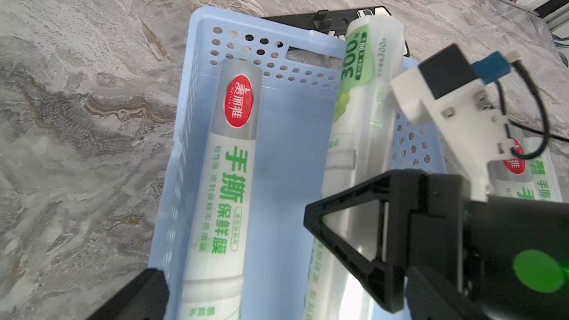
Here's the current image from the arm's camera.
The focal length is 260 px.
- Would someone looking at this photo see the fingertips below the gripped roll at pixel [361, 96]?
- Yes
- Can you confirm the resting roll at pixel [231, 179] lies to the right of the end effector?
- No
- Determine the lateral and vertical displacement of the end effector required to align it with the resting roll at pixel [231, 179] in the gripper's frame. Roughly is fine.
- 5 cm left; 4 cm down
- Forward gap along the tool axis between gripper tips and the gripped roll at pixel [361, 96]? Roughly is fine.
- About 14 cm
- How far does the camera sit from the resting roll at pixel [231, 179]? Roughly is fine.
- About 22 cm
